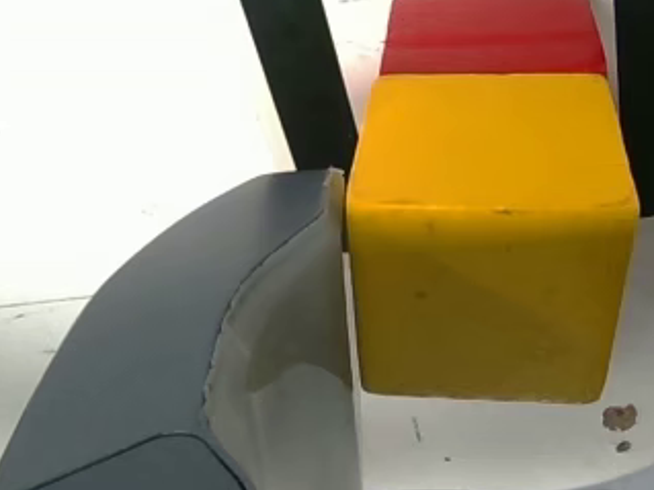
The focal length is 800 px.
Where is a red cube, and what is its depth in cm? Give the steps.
Location: (491, 29)
Edge pixels: (388, 28), (597, 28)
Size in pixels = 597 - 388 = 209 px
True size ~ 4.0 cm
Depth = focal length * true size / size in pixels = 800 * 4.0 / 209 = 15.3 cm
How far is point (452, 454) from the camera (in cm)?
27.0
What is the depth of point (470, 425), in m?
0.260
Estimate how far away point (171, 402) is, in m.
0.079
